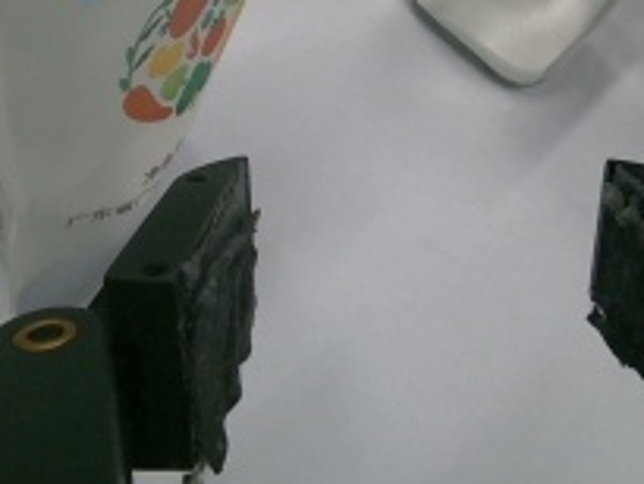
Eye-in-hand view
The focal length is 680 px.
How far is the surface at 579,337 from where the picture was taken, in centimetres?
Close to 22.4 cm.

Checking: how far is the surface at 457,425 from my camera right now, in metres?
Maybe 0.197 m.

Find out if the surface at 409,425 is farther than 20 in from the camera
No

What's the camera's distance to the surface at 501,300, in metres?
0.222 m, roughly.

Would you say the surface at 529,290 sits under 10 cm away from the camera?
No

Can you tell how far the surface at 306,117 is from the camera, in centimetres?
Roughly 23.3 cm.

